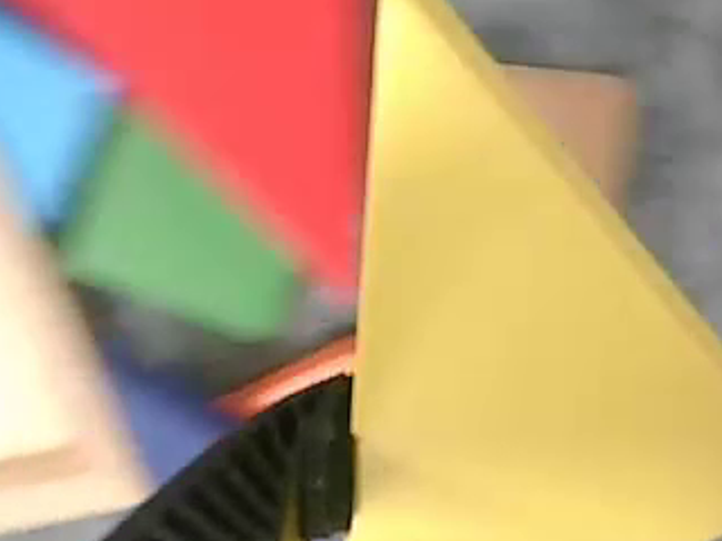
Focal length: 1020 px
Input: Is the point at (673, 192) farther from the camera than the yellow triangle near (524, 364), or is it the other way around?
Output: the point at (673, 192)
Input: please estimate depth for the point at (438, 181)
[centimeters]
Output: 10.3cm
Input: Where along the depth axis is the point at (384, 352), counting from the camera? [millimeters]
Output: 112mm
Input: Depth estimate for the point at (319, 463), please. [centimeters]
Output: 11.1cm
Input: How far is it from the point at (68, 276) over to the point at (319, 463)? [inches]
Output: 3.7in
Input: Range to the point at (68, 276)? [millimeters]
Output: 188mm
